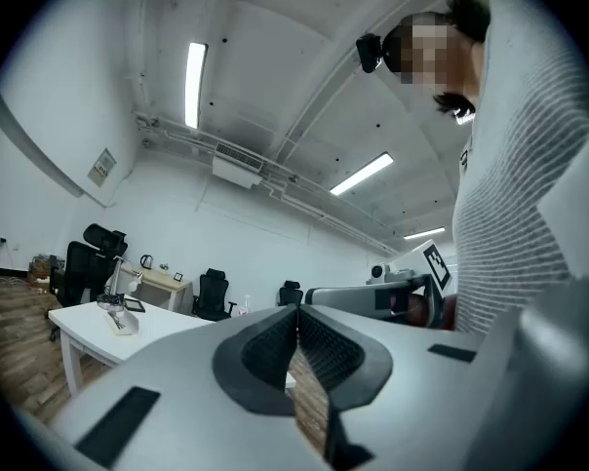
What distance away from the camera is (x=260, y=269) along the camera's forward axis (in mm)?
2955

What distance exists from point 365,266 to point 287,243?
2.914m

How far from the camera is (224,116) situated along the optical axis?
6.616 feet

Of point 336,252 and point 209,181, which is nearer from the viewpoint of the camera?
point 209,181

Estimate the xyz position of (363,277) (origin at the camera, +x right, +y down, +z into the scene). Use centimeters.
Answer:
(221.8, 136.9, 441.9)

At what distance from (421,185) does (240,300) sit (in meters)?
4.833

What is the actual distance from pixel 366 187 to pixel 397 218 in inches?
76.22

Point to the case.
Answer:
(122, 319)

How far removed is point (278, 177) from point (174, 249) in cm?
243.6

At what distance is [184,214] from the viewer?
2413 mm

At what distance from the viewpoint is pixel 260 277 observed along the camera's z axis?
2919mm

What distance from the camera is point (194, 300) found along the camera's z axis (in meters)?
1.786

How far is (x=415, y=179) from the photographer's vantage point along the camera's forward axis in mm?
2709

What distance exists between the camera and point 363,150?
245.2 centimetres

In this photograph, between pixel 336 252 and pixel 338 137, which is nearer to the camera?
pixel 338 137

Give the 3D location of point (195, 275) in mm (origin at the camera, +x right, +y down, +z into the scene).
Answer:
(-1780, 729, 2325)

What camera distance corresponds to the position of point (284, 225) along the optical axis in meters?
3.435

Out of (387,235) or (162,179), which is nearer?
(162,179)
